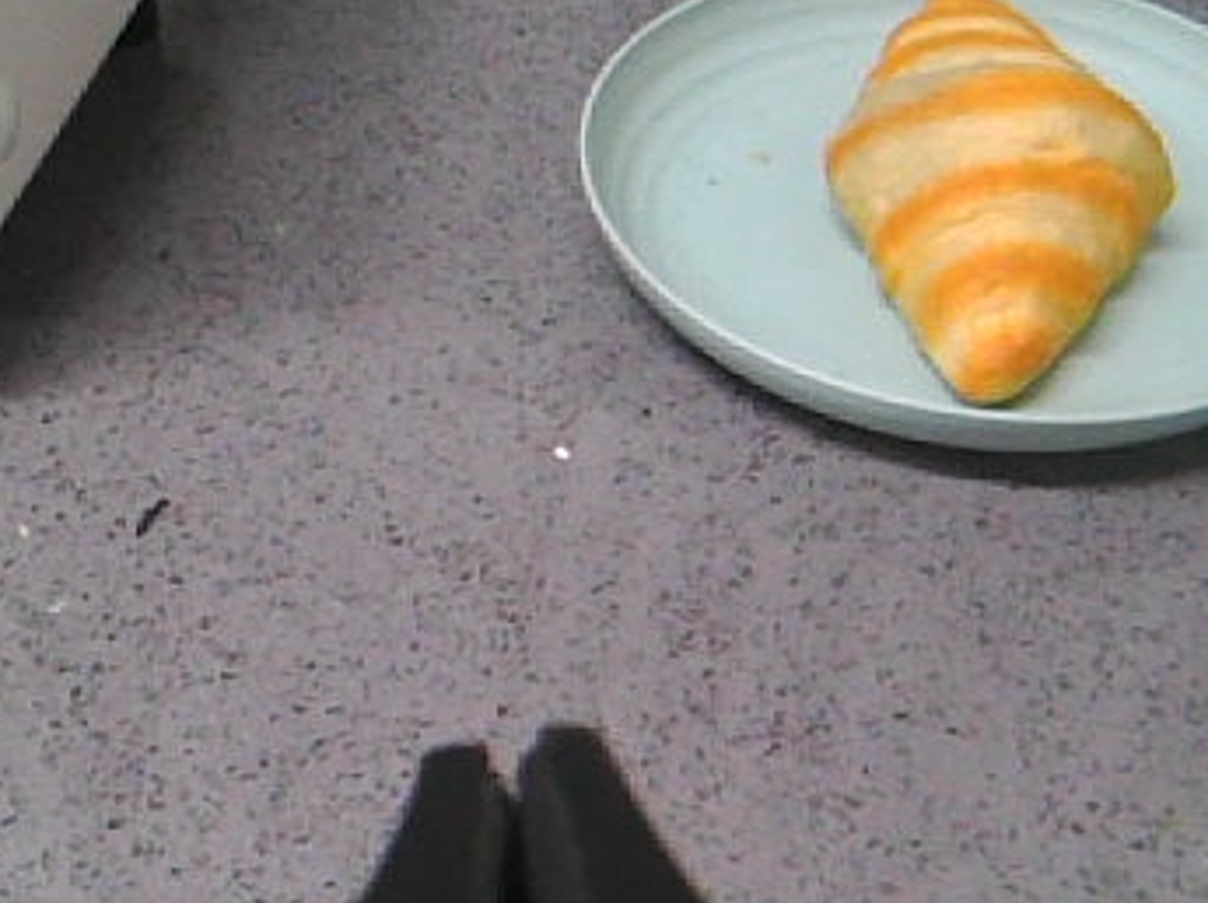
**Question:** With the gripper opened to 14 cm, will the bread fit between the fingers?
**Answer:** Yes

**Question:** Now determine: the plate or the bread, which is farther from the camera?
**Answer:** plate

**Question:** What's the length of the vector from the bread at (1003,183) to the plate at (712,106) in cm? Number only.
**Answer:** 11.0

